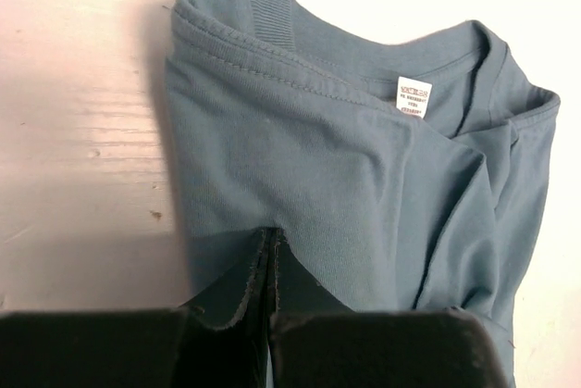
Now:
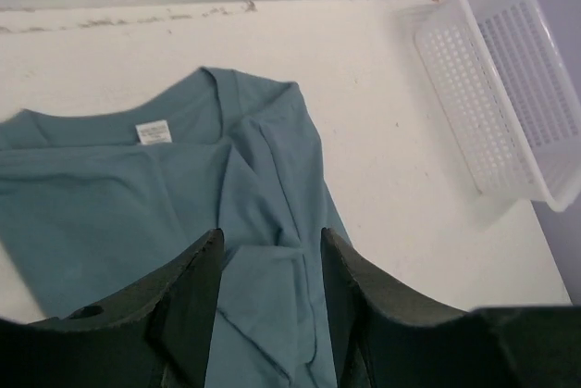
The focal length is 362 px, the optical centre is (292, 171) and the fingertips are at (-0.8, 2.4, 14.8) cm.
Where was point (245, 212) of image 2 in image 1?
[458, 254]
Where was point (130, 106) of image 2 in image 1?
[389, 40]
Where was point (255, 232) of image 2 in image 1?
[454, 285]
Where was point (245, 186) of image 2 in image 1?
[478, 221]
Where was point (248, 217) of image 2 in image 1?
[457, 262]
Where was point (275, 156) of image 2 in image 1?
[507, 186]
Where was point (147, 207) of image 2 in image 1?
[379, 210]
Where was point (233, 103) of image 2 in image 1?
[487, 91]
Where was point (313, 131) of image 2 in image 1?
[546, 170]
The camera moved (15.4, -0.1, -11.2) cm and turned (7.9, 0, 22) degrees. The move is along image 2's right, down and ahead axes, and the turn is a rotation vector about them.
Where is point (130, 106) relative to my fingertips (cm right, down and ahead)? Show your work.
In image 1: (389, 40)
Lens distortion: small
Without the rotation = (389, 40) rotated by (-7.9, 0, -22) degrees = (340, 68)
Shift in x = 340 - 130 = 210 px
Pixels from centre = 340 - 292 = 48 px
Depth = (focal length * move right - pixels from centre * move ahead) / shift = (362 * 15.4 - 48 * (-11.2)) / 210 = (5574.8 - (-537.6)) / 210 = 6112.4 / 210 = 29.1 cm
Right of the camera = (x - centre x) * depth / focal length = (130 - 292) * 29.1 / 362 = -13.0 cm
Down from the camera = (y - centre y) * depth / focal length = (106 - 171) * 29.1 / 362 = -5.2 cm
From the fingertips = (right, down, depth) - fingertips = (-13.0, -5.2, 29.1) - (-0.8, 2.4, 14.8) = (-12.2, -7.6, 14.3) cm
Is that point where the fingertips would close? no
